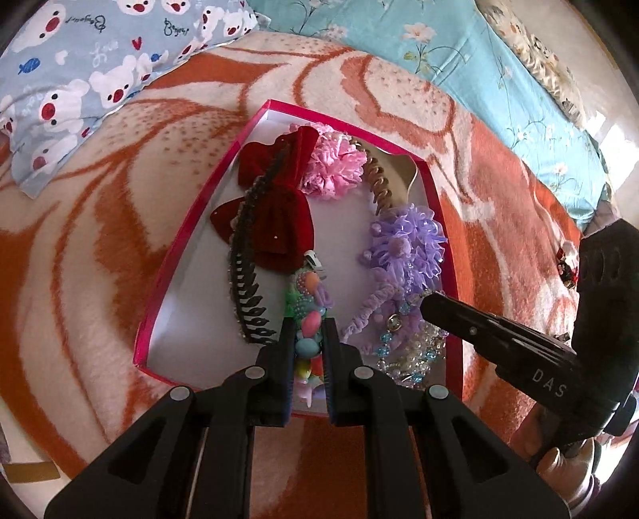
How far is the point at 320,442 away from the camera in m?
0.123

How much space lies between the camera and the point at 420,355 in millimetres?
149

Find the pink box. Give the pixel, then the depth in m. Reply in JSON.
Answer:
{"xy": [188, 256], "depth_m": 0.148}

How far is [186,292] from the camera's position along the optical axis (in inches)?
5.59

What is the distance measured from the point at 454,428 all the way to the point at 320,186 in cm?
19.5

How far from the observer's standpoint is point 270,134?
0.230 metres

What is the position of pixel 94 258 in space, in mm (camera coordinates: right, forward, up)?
(-155, 130, 2)

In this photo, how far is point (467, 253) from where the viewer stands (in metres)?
0.276

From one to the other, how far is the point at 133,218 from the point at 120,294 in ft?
0.209

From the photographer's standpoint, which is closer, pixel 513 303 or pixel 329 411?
pixel 329 411

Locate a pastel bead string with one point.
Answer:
(310, 327)

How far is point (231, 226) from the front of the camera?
0.166 m

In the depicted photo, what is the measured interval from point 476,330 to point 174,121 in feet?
1.103

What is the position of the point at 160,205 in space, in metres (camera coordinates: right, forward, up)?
(-0.116, 0.167, 0.045)

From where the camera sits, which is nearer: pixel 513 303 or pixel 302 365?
pixel 302 365

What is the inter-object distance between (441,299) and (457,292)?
6.1 centimetres

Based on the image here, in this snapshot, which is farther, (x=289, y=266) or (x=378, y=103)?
(x=378, y=103)

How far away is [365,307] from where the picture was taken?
151mm

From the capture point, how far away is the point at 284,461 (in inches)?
4.31
